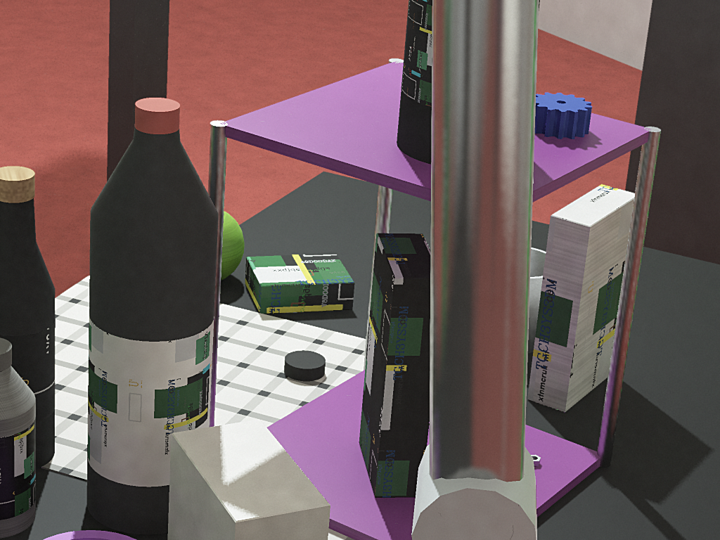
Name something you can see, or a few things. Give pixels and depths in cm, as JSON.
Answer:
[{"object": "bottle", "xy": [148, 321], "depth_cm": 117.9}, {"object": "box", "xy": [299, 283], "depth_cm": 160.5}]

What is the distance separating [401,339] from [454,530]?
1.025 feet

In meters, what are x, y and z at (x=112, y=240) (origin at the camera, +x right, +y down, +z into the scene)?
(-0.166, -0.020, 1.162)

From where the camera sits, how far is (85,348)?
4.961ft

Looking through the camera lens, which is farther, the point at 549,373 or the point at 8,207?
the point at 549,373

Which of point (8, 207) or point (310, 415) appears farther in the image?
point (310, 415)

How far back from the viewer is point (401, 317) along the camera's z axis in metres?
1.241

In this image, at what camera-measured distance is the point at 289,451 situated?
4.448ft

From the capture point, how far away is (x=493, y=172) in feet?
2.885

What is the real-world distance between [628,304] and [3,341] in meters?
0.471

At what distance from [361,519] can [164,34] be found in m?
1.653

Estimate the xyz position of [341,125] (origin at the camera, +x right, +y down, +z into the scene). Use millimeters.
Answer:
(-13, -103, 1234)

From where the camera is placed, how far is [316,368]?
4.865 feet

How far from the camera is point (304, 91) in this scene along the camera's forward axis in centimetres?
455.4

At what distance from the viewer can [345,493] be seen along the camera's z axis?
1.303m

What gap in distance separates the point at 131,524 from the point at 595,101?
3.563 meters

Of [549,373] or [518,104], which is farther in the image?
[549,373]

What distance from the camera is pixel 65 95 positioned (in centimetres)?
437.6
